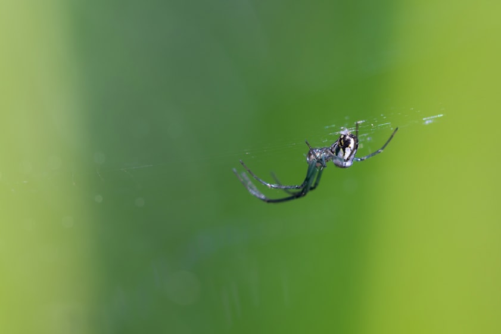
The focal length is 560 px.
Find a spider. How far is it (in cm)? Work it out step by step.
Location: (314, 166)
Edge pixels: (250, 192), (397, 130)
Span in pixels = √((397 - 250)² + (192 - 130)²) = 160 px
Actual span ≈ 1.6 cm
Distance from the camera = focal length · actual span / span in pixels = 560 · 1.6 / 160 = 5.6 cm
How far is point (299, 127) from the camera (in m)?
0.06
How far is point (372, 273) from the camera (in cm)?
6.1
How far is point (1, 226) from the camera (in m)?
0.06
